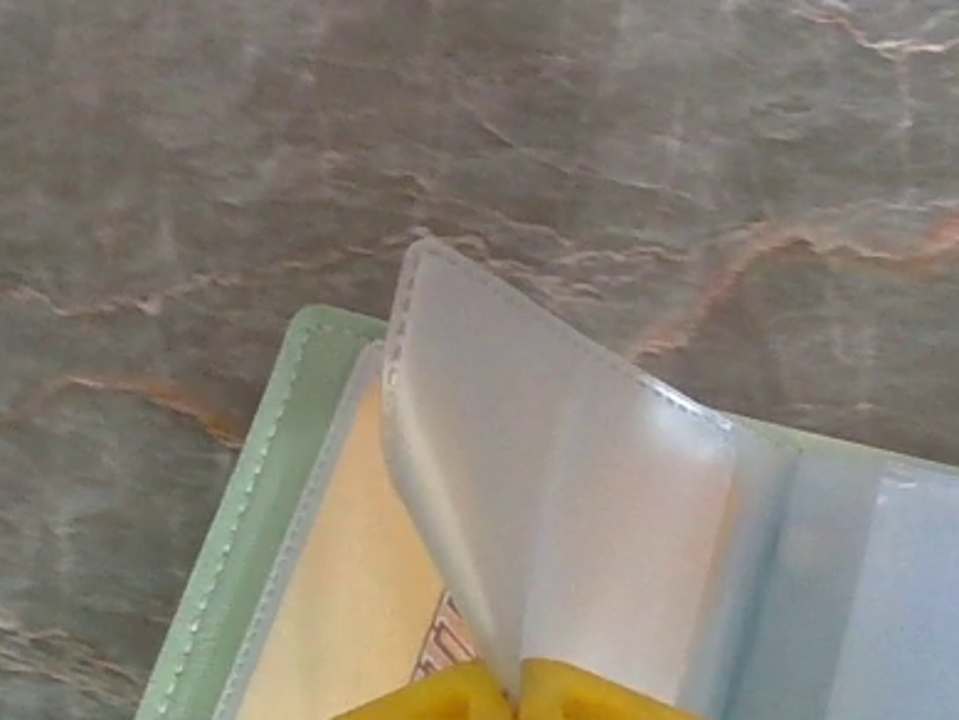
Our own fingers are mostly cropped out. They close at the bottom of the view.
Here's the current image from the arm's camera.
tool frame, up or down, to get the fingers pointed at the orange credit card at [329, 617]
down
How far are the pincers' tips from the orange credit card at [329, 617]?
51 millimeters
